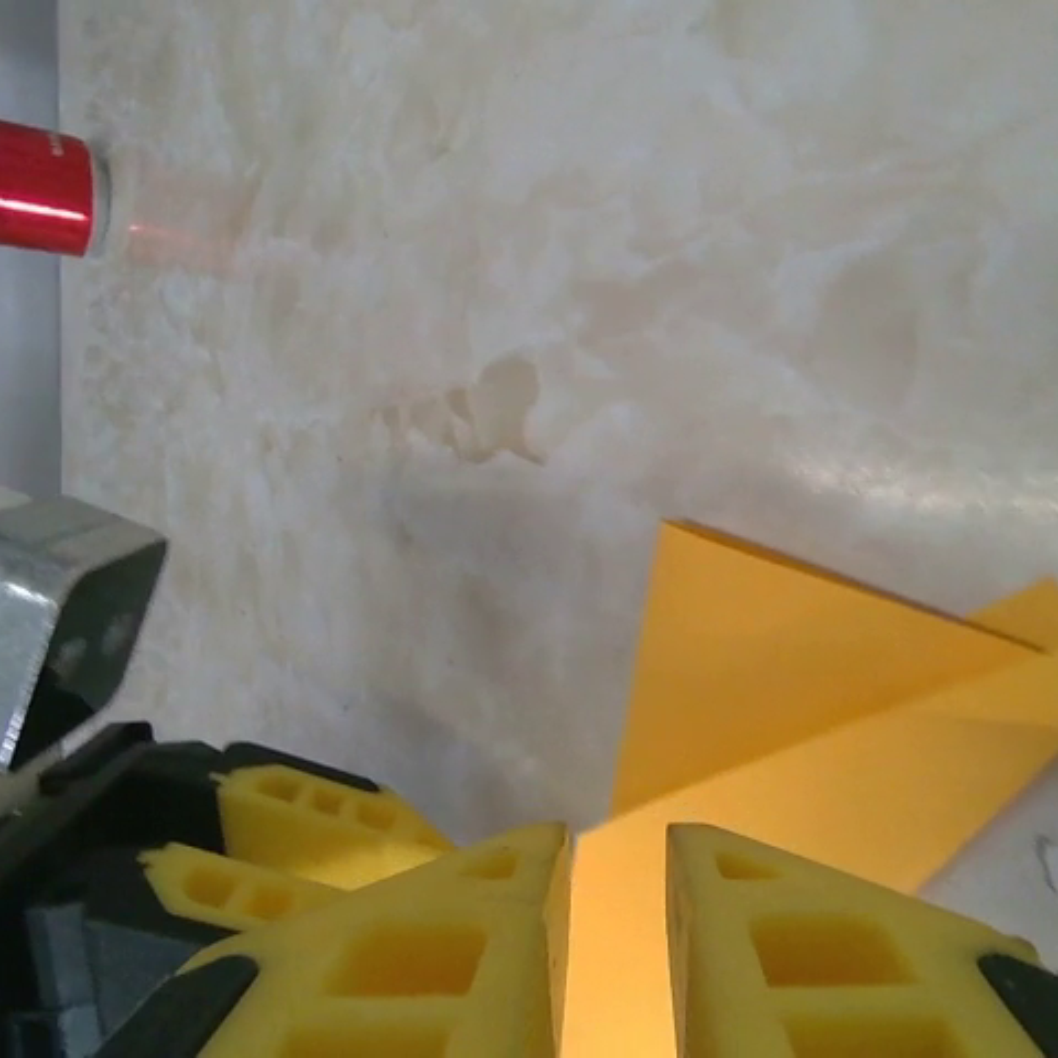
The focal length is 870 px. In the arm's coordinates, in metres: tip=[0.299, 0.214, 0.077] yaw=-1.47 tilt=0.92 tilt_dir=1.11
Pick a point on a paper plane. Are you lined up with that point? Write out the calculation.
Paper plane: at (834, 684)
Going straight down, the gripper lands at: (925, 755)
Offset right in the image ≈ -0.016 m
Offset up in the image ≈ 0.010 m
Image right, in the arm's axes = (cos(yaw), sin(yaw)) = (cos(-1.47), sin(-1.47)) = (0.101, -0.995)
Image up, in the arm's axes = (-sin(yaw), cos(yaw)) = (0.995, 0.101)
Move = offset right × image right + offset up × image up = -0.016 × (0.101, -0.995) + 0.010 × (0.995, 0.101) = (0.008, 0.017) m
Target = tip + move = (0.299, 0.214) + (0.008, 0.017) = (0.307, 0.231) m
Length of the move = √(0.008² + 0.017²) = 0.019 m
Lined up (within 0.02 m)? 0.019 < 0.02, so yes
